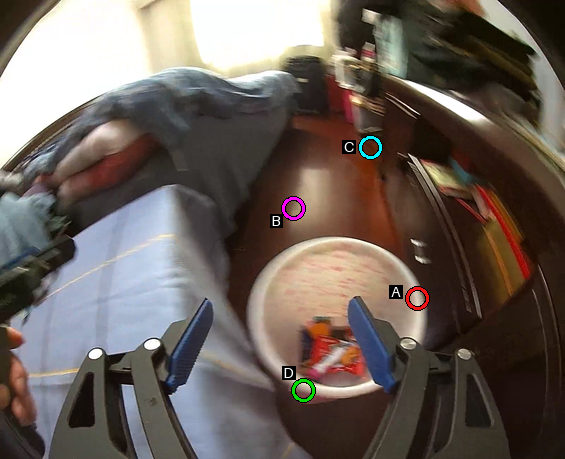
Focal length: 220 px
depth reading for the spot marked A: 22.9 centimeters
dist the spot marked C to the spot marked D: 173.4 centimeters
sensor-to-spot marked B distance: 107.4 centimeters
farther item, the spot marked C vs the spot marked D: the spot marked C
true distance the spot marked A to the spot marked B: 88.5 centimeters
